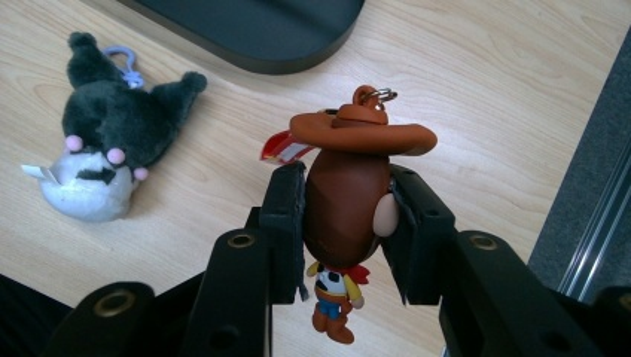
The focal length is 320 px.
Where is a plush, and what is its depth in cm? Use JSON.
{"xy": [124, 121], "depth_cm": 21.6}
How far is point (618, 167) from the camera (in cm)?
97.9
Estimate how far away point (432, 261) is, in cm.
7.8
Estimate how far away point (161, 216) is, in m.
0.26
